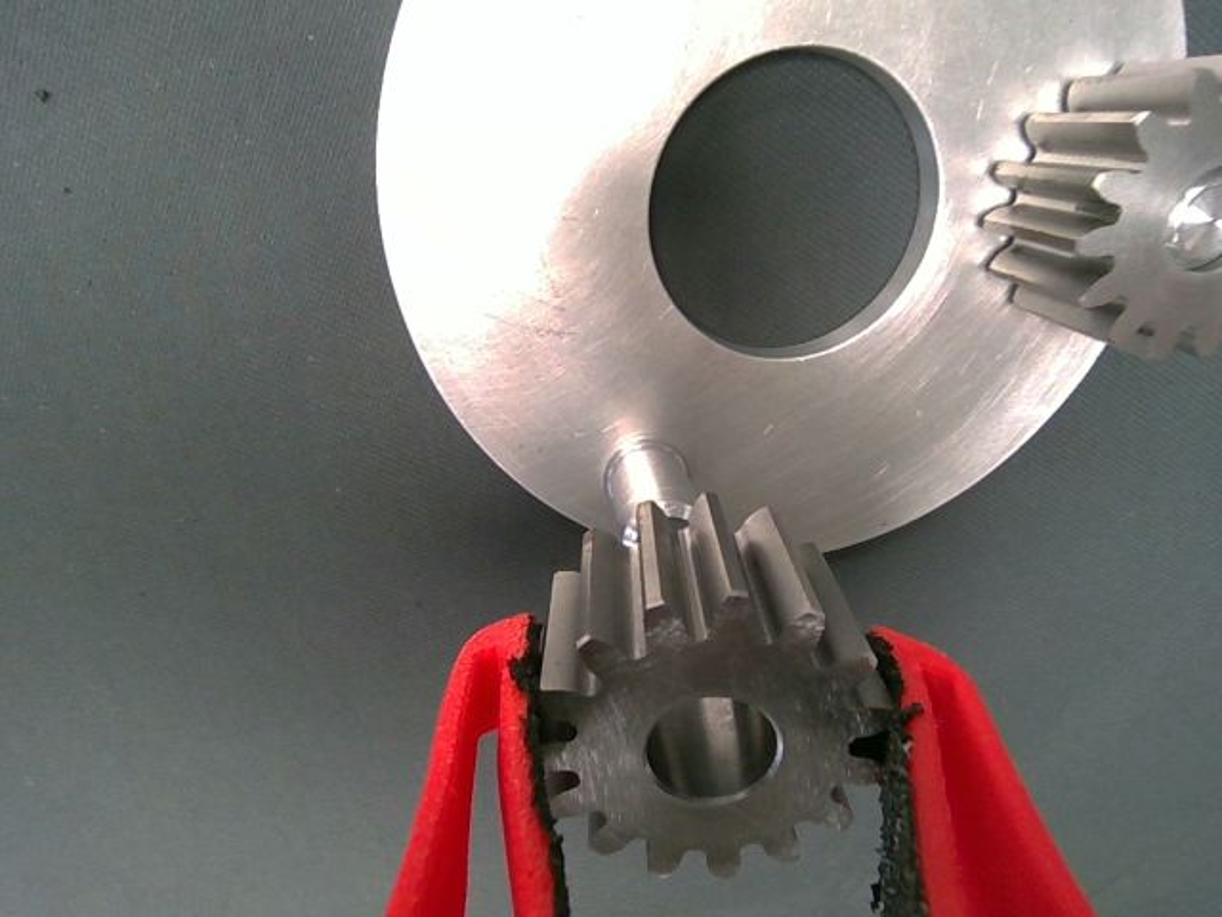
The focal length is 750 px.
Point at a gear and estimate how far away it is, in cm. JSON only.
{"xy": [1114, 218], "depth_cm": 10.1}
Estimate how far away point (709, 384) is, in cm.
13.3
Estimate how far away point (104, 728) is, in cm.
15.9
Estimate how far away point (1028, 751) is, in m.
0.193
